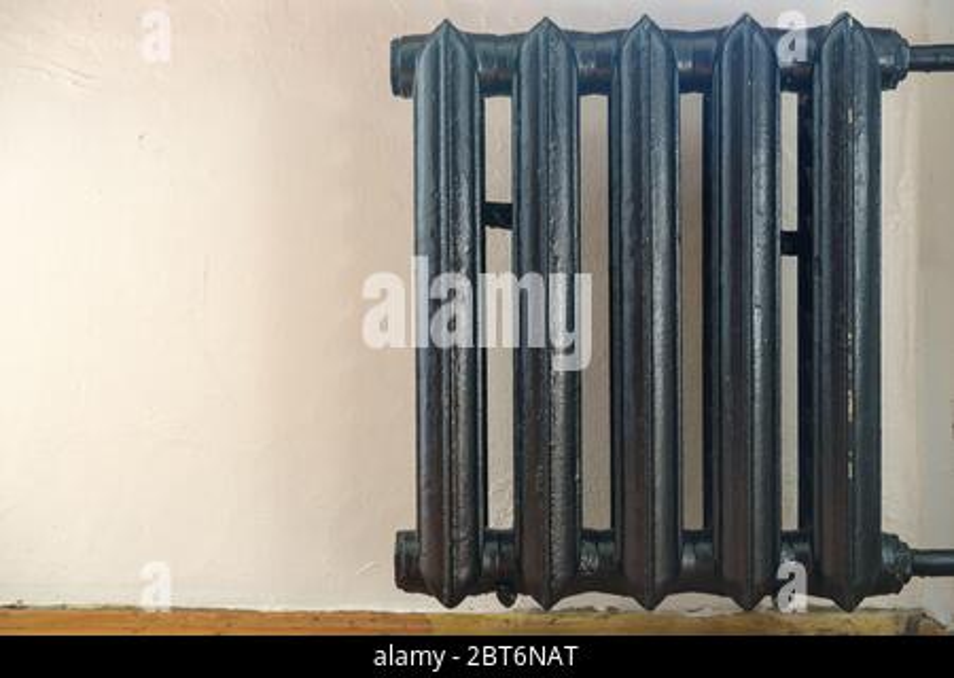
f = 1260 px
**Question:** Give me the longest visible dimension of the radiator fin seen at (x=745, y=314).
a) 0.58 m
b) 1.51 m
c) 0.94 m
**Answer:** a

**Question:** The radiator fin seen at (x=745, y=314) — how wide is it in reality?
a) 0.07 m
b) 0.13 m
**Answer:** a

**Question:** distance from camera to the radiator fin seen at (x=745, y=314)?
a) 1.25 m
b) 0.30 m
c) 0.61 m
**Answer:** a

